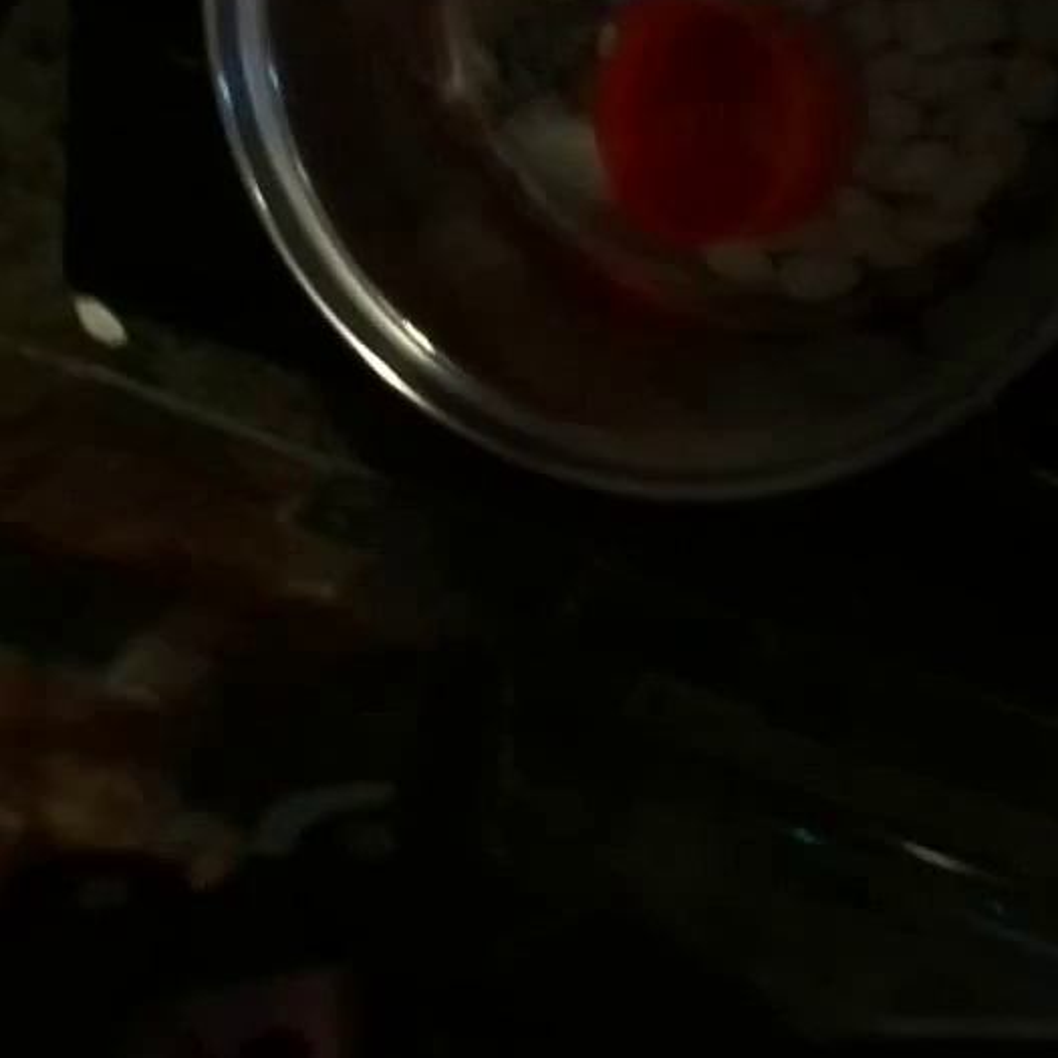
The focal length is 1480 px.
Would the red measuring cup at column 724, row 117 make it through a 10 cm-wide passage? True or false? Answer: true
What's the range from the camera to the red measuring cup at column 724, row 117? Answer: 325 mm
